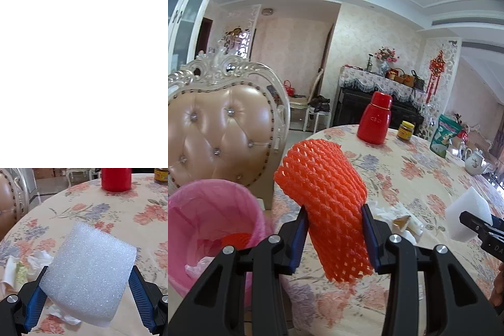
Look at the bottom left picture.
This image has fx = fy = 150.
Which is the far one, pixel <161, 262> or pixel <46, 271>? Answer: Pixel <161, 262>.
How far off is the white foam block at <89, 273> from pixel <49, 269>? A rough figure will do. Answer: Roughly 28 mm.
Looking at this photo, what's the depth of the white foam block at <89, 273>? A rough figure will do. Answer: Roughly 95 mm.
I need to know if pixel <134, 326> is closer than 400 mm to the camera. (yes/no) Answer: Yes.
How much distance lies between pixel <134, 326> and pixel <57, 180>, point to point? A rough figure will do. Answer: Roughly 3698 mm.
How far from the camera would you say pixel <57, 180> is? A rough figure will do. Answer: Roughly 3353 mm.
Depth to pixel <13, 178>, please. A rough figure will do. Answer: Roughly 529 mm.
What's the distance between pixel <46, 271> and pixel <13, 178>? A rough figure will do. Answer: Roughly 592 mm.
